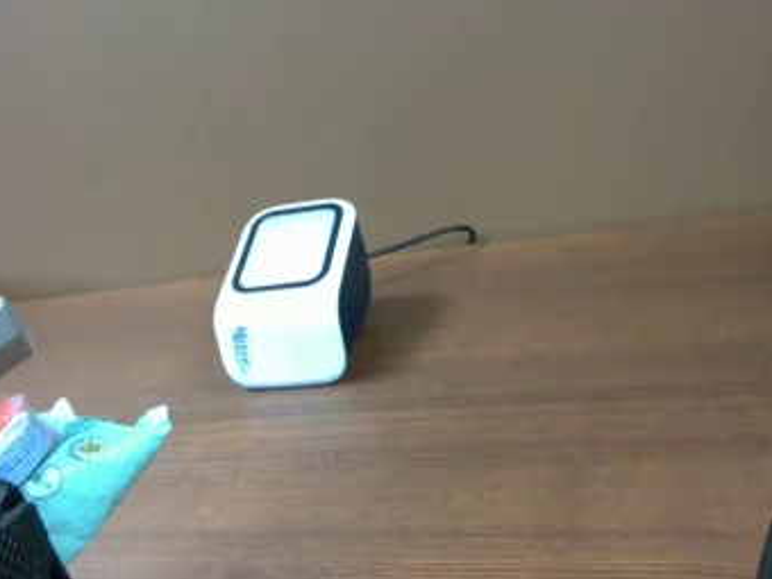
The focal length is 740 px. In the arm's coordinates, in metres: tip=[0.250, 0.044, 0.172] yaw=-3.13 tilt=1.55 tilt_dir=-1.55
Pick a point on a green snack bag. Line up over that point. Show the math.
Green snack bag: pixel (80, 482)
Where the gripper would land: below the image
Gap right in the image ≈ -0.134 m
Gap up in the image ≈ 0.131 m
Image right, in the arm's axes = (cos(yaw), sin(yaw)) = (cos(-3.13), sin(-3.13)) = (-1.000, -0.012)
Image up, in the arm's axes = (-sin(yaw), cos(yaw)) = (0.012, -1.000)
Move = gap right × image right + gap up × image up = -0.134 × (-1.000, -0.012) + 0.131 × (0.012, -1.000) = (0.136, -0.129) m
New position = tip + move = (0.250, 0.044) + (0.136, -0.129) = (0.386, -0.085) m
Length of the move = √(0.136² + (-0.129)²) = 0.187 m
Lined up to begin with (within 0.02 m)? 0.187 ≥ 0.02, so no
